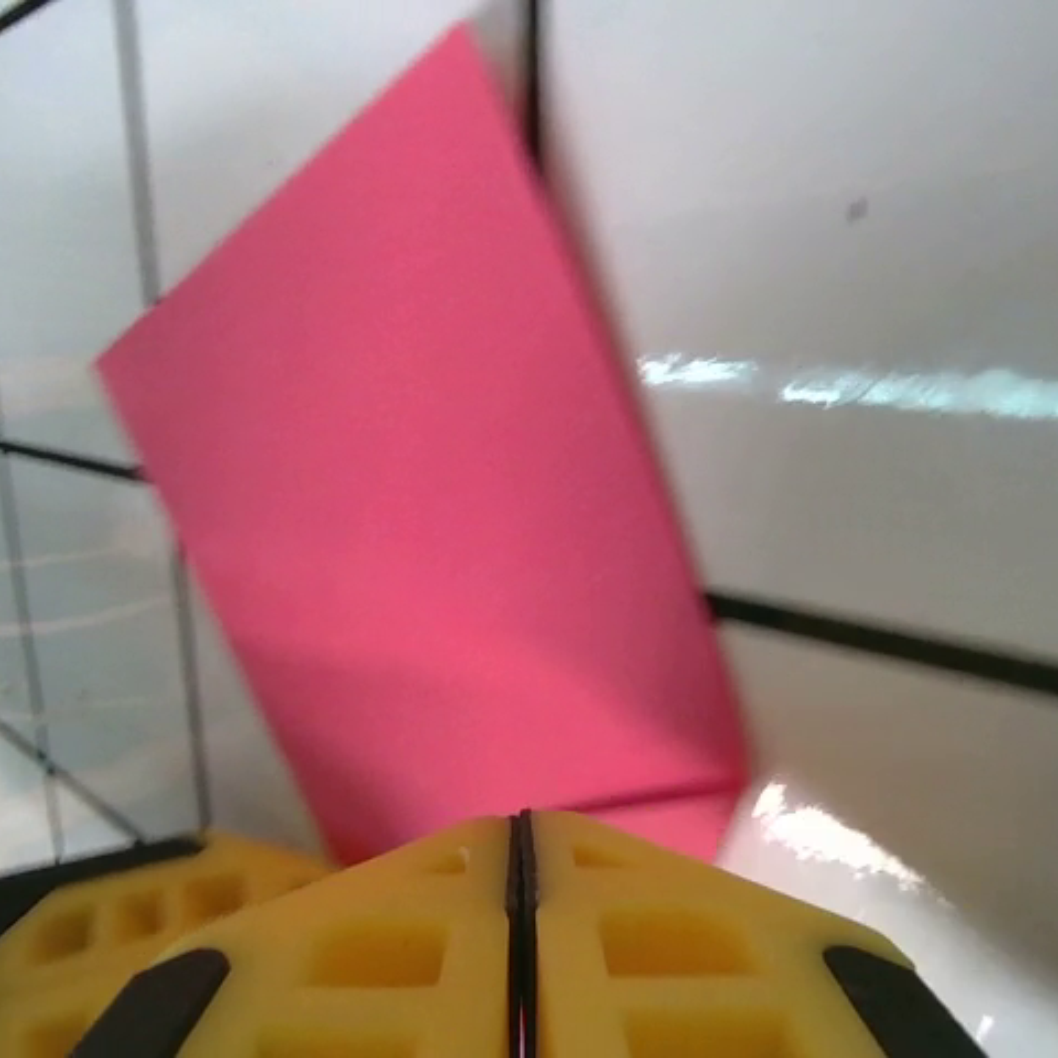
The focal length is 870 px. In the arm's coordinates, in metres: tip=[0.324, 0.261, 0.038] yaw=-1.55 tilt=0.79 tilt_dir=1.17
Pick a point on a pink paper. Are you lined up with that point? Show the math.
Pink paper: at (384, 424)
Spot straight below the gripper: (653, 781)
Gap right in the image ~ -0.042 m
Gap up in the image ~ 0.045 m
Image right, in the arm's axes = (cos(yaw), sin(yaw)) = (cos(-1.55), sin(-1.55)) = (0.021, -1.000)
Image up, in the arm's axes = (-sin(yaw), cos(yaw)) = (1.000, 0.021)
Move = gap right * image right + gap up * image up = -0.042 * (0.021, -1.000) + 0.045 * (1.000, 0.021) = (0.044, 0.043) m
Goal = tip + move = (0.324, 0.261) + (0.044, 0.043) = (0.368, 0.304) m
Distance to move = sqrt(0.044**2 + 0.043**2) = 0.062 m
Lined up (within 0.02 m)? 0.062 >= 0.02, so no
